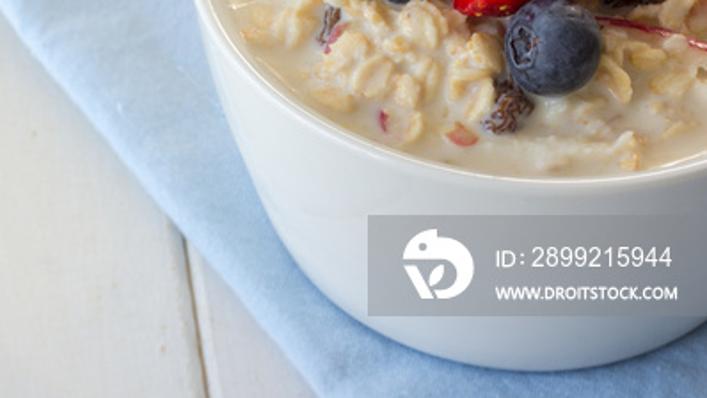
<question>How far away from the viewer does the blueberry at pixel [553, 47] sit?
A. 0.730 metres
B. 0.488 metres
C. 1.093 metres
D. 0.326 metres</question>
<answer>D</answer>
<question>Tell me which of the point at [7, 288] and the point at [638, 295] sits nearer to the lens.
A. the point at [7, 288]
B. the point at [638, 295]</question>
<answer>B</answer>
<question>The blueberry at pixel [553, 47] and the point at [466, 189]: distance?
A. 0.027 metres
B. 0.043 metres</question>
<answer>A</answer>
<question>In this picture, how far from the camera is the point at [466, 189]?
A. 0.707 metres
B. 0.328 metres</question>
<answer>B</answer>
<question>Measure the straight-line distance from the point at [475, 189] to the point at [7, 288].
A. 0.108 metres
B. 0.055 metres</question>
<answer>A</answer>
<question>Along the viewing direction, how far away is the point at [475, 189]?
A. 1.544 metres
B. 0.327 metres
C. 0.711 metres
D. 0.150 metres</question>
<answer>B</answer>
